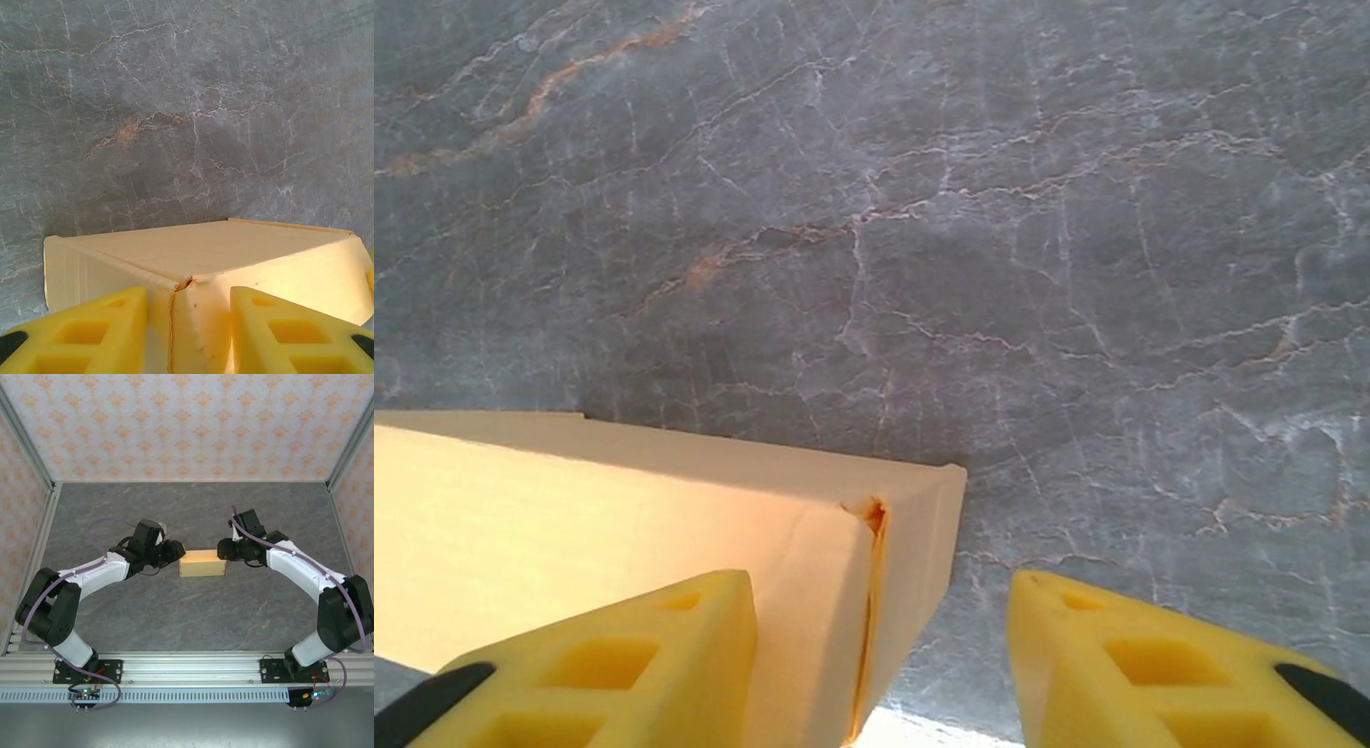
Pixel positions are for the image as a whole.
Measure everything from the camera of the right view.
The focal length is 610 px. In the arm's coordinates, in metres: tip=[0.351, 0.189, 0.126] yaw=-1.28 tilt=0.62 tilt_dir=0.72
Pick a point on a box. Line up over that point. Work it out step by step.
Box: at (608, 514)
Where the gripper would land: (915, 566)
Offset right in the picture ≈ -0.056 m
Offset up in the picture ≈ 0.009 m
Picture right, in the arm's axes = (cos(yaw), sin(yaw)) = (cos(-1.28), sin(-1.28)) = (0.287, -0.958)
Picture up, in the arm's axes = (-sin(yaw), cos(yaw)) = (0.958, 0.287)
Move = offset right × picture right + offset up × picture up = -0.056 × (0.287, -0.958) + 0.009 × (0.958, 0.287) = (-0.007, 0.056) m
Target = tip + move = (0.351, 0.189) + (-0.007, 0.056) = (0.344, 0.245) m
Distance to move = √((-0.007)² + 0.056²) = 0.056 m
Lined up already (within 0.02 m)? 0.056 ≥ 0.02, so no
